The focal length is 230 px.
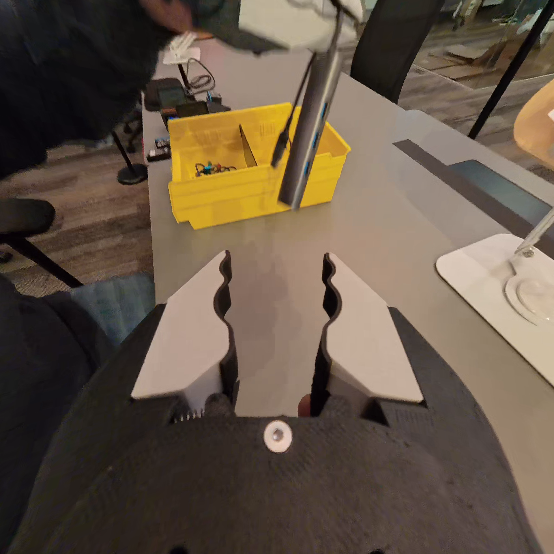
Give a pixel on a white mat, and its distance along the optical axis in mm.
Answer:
[479, 287], 327 mm

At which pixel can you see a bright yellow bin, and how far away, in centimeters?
(254,192), 38.0 centimeters

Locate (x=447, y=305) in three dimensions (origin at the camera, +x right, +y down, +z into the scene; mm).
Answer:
(233, 38, 317)

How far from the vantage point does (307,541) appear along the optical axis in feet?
0.122

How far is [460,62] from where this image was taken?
113.82 inches

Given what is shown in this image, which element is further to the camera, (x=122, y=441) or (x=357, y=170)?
(x=357, y=170)

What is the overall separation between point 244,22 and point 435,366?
24.3 centimetres

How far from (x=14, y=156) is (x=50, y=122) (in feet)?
0.199

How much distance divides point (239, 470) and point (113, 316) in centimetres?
36.2

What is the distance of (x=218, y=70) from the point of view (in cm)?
95.5

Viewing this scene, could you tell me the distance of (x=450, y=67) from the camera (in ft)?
9.240

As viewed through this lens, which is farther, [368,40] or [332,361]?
[368,40]

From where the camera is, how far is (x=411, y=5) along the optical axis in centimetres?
87.9

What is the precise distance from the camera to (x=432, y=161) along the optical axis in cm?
51.8

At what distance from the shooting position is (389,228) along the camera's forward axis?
0.405 metres

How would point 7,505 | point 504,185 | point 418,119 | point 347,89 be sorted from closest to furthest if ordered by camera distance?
point 7,505 < point 504,185 < point 418,119 < point 347,89

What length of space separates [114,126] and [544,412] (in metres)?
0.598

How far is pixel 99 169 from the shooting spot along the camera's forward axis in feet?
6.045

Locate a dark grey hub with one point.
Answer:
(312, 125)

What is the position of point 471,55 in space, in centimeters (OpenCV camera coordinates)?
(236.0, -268.2, 281.9)
